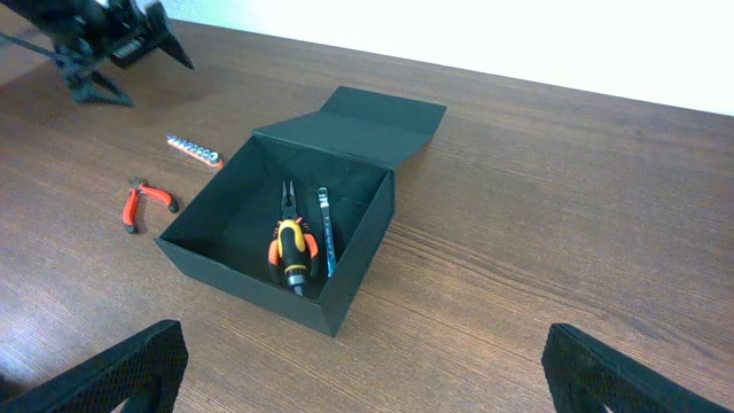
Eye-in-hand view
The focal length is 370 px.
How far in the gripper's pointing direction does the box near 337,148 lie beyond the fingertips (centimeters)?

Estimated 37.4 centimeters.

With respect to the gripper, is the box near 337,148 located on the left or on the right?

The box near 337,148? left.

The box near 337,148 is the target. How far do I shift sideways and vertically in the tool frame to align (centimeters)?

The gripper should go 3.5 centimeters left and 5.6 centimeters down.

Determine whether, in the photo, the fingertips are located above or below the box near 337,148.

The fingertips appear below the box near 337,148 in the photo.

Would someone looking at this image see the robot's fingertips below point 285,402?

No.

